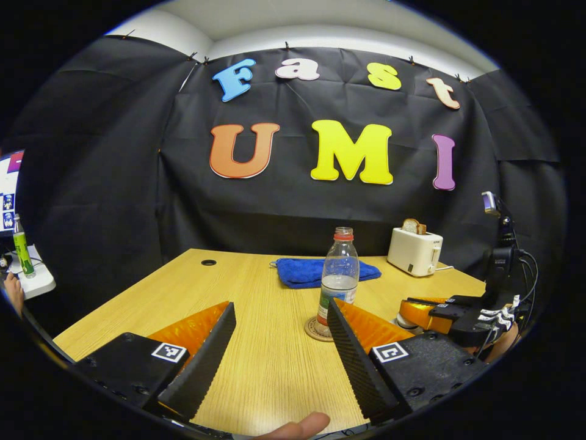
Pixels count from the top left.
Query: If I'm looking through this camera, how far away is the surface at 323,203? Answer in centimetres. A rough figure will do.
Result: 71
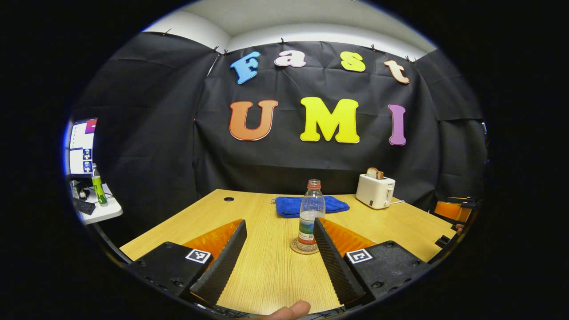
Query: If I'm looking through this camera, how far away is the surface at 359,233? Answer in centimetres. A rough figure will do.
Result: 36
